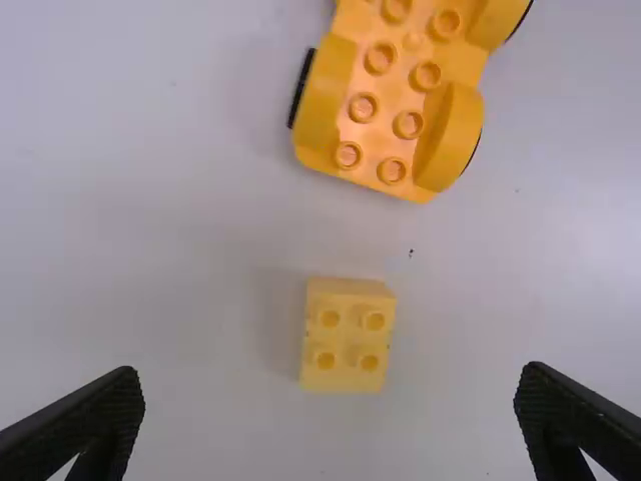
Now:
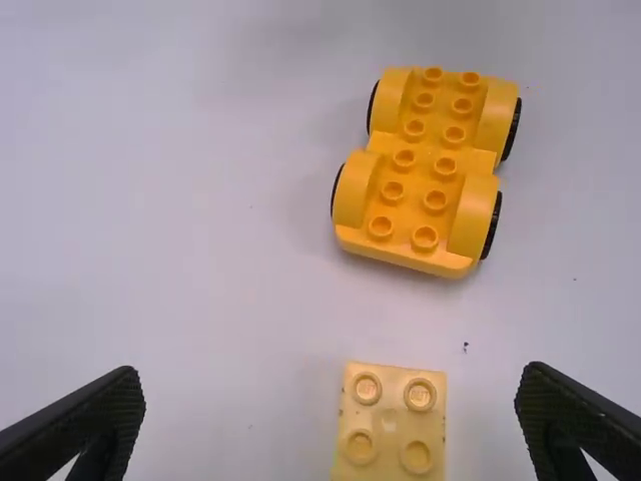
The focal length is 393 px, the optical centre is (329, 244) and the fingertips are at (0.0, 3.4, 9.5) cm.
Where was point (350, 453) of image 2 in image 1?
[316, 362]
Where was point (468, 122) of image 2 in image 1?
[467, 3]
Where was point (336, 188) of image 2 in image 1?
[300, 98]
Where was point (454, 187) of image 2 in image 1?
[434, 105]
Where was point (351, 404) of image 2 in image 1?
[316, 326]
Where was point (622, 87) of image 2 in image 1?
out of view
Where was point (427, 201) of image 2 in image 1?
[401, 125]
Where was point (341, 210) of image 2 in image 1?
[304, 131]
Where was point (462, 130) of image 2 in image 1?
[458, 16]
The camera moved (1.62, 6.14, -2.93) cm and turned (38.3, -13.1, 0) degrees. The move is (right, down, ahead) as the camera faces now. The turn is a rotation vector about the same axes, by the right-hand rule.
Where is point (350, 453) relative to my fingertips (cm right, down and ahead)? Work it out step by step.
In image 1: (316, 362)
Lens distortion: small
Corrected for the turn = (316, 362) rotated by (-38.3, 13.1, 0) degrees = (434, 819)
Shift in y = 819 - 453 = 366 px
Pixels from centre = 819 - 244 = 575 px
Depth = (focal length · move down - pixels from centre · move ahead) / shift = (393 · 6.14 - 575 · (-2.93)) / 366 = (2413.02 - (-1684.75)) / 366 = 4097.77 / 366 = 11.2 cm
Right of the camera = (x - centre x) · depth / focal length = (350 - 329) · 11.2 / 393 = 0.6 cm
Down from the camera = (y - centre y) · depth / focal length = (453 - 244) · 11.2 / 393 = 6.0 cm
Offset = (right, down, depth) - fingertips = (0.6, 6.0, 11.2) - (0.0, 3.4, 9.5) = (0.6, 2.6, 1.7) cm
Would closing now pinch that exact spot? no
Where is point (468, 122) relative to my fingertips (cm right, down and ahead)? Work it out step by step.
In image 1: (467, 3)
Lens distortion: small
Corrected for the turn = (467, 3) rotated by (-38.3, 13.1, 0) degrees = (550, 283)
Shift in y = 283 - 122 = 161 px
Pixels from centre = 283 - 244 = 39 px
Depth = (focal length · move down - pixels from centre · move ahead) / shift = (393 · 6.14 - 39 · (-2.93)) / 161 = (2413.02 - (-114.27)) / 161 = 2527.29 / 161 = 15.7 cm
Right of the camera = (x - centre x) · depth / focal length = (468 - 329) · 15.7 / 393 = 5.6 cm
Down from the camera = (y - centre y) · depth / focal length = (122 - 244) · 15.7 / 393 = -4.9 cm
Offset = (right, down, depth) - fingertips = (5.6, -4.9, 15.7) - (0.0, 3.4, 9.5) = (5.6, -8.3, 6.2) cm
Would closing now pinch that exact spot? no
